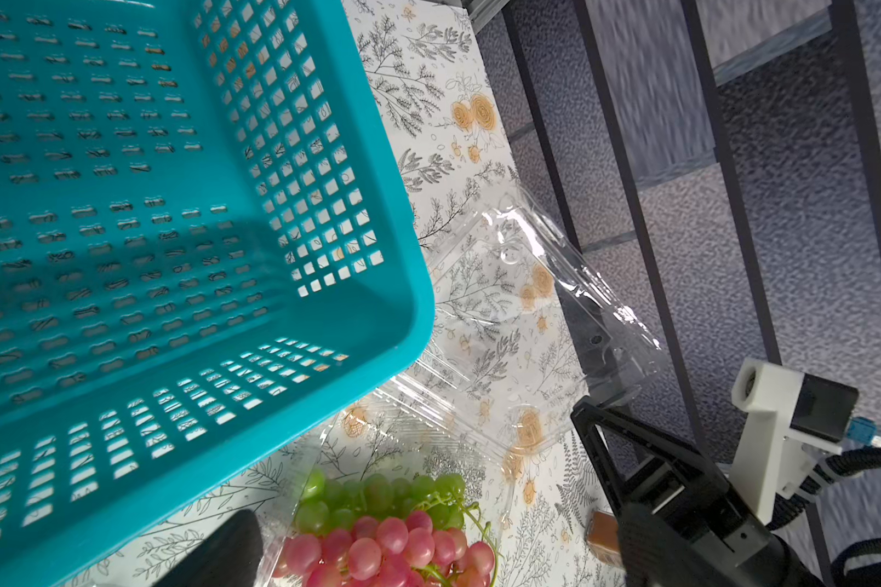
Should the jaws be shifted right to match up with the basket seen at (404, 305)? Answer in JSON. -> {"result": false}
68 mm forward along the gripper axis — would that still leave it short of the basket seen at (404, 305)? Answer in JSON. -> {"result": true}
